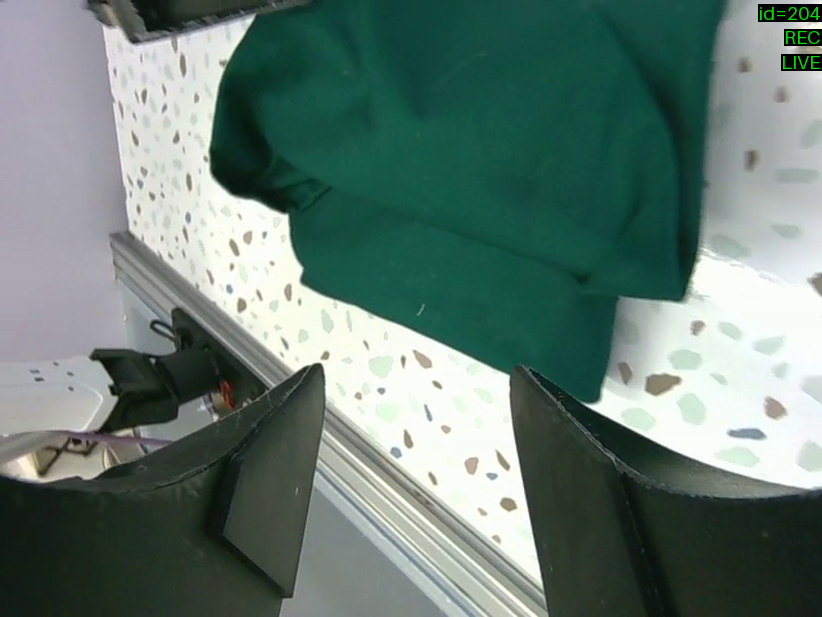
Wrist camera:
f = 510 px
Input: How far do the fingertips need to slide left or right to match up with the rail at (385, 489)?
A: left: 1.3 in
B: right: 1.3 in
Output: A
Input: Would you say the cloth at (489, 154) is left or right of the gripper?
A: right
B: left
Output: A
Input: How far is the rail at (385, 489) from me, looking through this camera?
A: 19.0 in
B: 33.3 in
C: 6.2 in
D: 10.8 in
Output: A
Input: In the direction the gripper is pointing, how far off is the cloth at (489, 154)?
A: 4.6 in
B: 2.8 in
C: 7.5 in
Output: A
